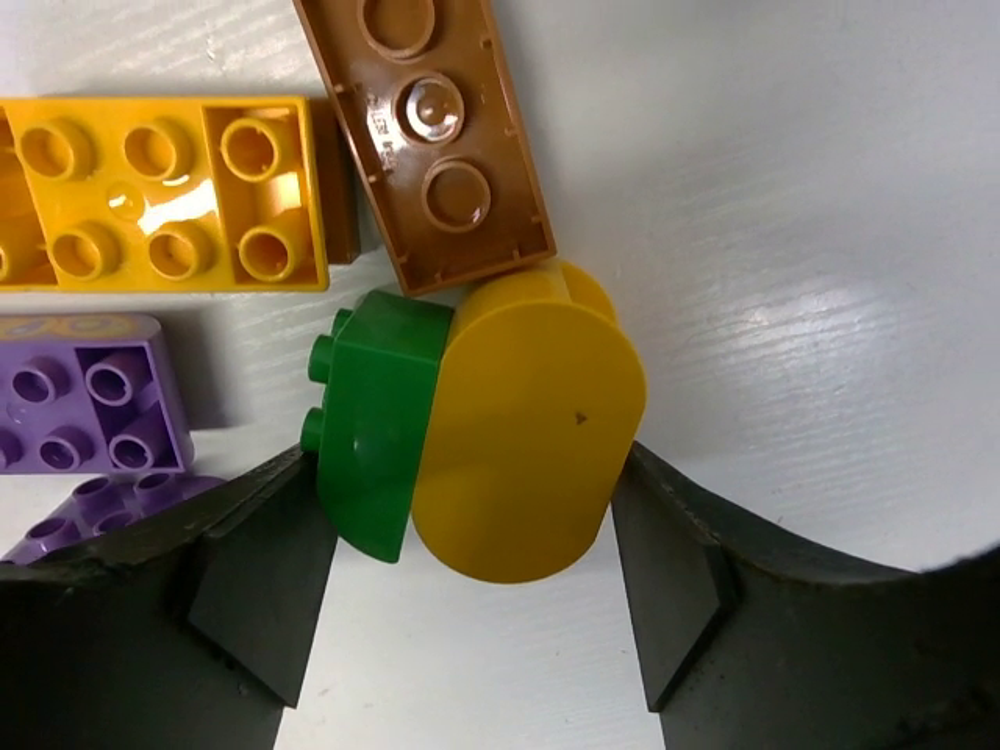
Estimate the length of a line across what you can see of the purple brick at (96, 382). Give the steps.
True size ≈ 3.4 cm
Edges: (96, 314), (96, 472)
Apparent size = 472 - 314 = 158 px
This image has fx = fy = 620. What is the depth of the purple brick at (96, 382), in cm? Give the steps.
Depth = focal length × true size / apparent size = 620 × 3.4 / 158 = 13.3 cm
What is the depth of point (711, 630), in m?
0.077
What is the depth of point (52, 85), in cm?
11.8
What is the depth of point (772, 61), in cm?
11.5
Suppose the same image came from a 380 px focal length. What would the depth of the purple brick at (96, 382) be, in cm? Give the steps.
Depth = focal length × true size / apparent size = 380 × 3.4 / 158 = 8.2 cm
